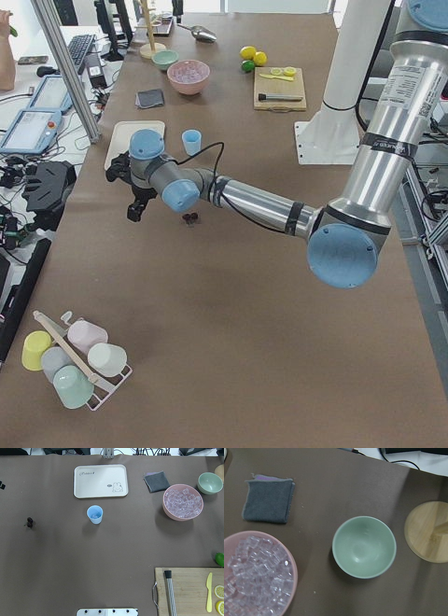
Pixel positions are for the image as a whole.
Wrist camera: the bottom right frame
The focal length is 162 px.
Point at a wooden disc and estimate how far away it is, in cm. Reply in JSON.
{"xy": [429, 531], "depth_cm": 38.3}
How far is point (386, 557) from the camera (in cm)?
35.4
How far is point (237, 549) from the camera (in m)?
0.362
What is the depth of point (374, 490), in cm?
42.4
